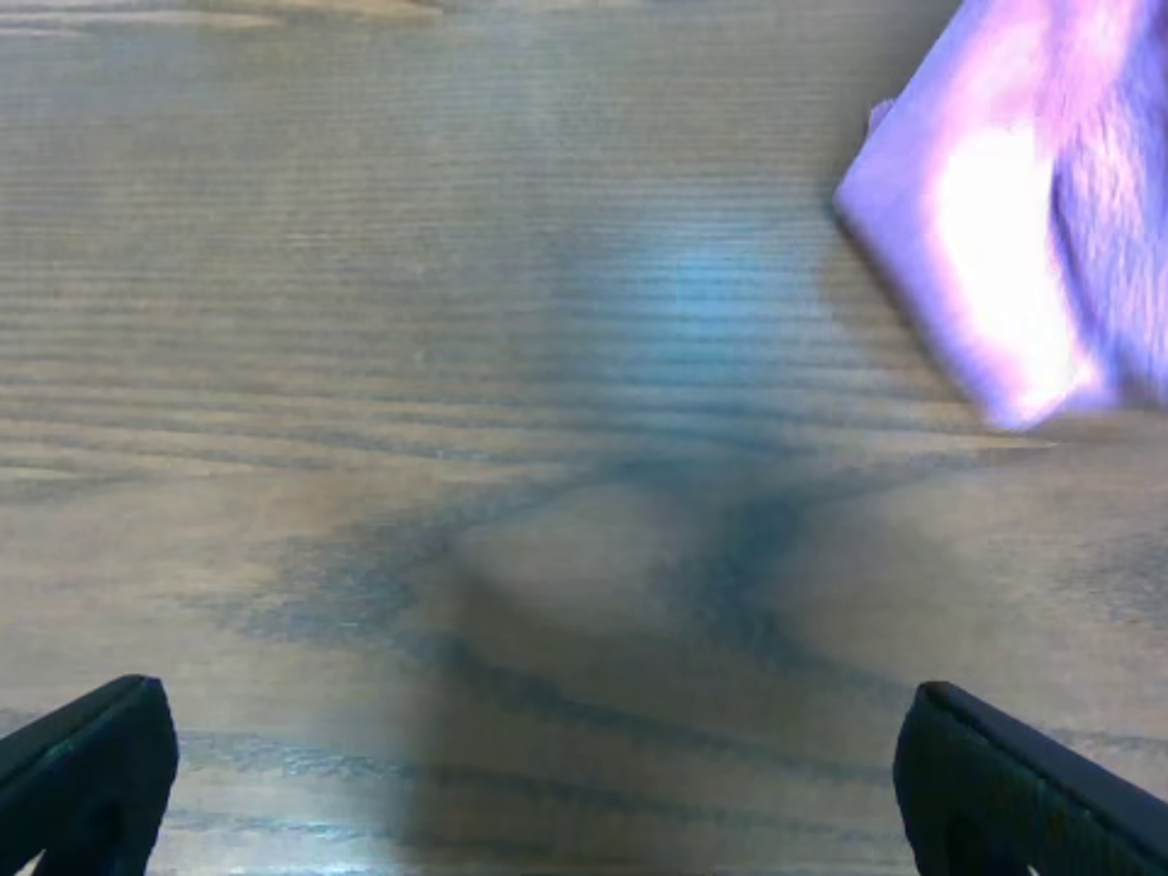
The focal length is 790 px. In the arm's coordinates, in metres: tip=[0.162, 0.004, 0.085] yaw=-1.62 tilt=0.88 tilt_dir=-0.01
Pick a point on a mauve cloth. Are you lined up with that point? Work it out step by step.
Mauve cloth: pixel (1069, 193)
Going straight down, the gripper lands at: (542, 755)
Gap right in the picture ≈ 0.143 m
Gap up in the picture ≈ 0.139 m
Picture right, in the arm's axes = (cos(yaw), sin(yaw)) = (cos(-1.62), sin(-1.62)) = (-0.049, -0.999)
Picture up, in the arm's axes = (-sin(yaw), cos(yaw)) = (0.999, -0.049)
Move = gap right · picture right + gap up · picture up = 0.143 · (-0.049, -0.999) + 0.139 · (0.999, -0.049) = (0.132, -0.150) m
New position = tip + move = (0.162, 0.004) + (0.132, -0.150) = (0.294, -0.146) m
Length of the move = √(0.132² + (-0.150)²) = 0.200 m
Lined up (within 0.02 m)? 0.200 ≥ 0.02, so no
